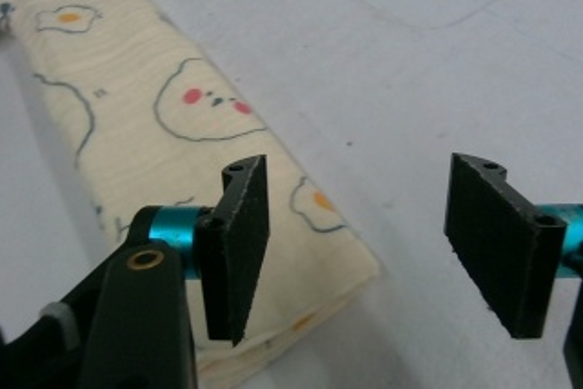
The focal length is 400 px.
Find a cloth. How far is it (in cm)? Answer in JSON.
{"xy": [158, 124], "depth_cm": 16.2}
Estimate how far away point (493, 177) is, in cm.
8.3
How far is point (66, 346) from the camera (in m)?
0.060
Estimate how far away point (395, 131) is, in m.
0.165
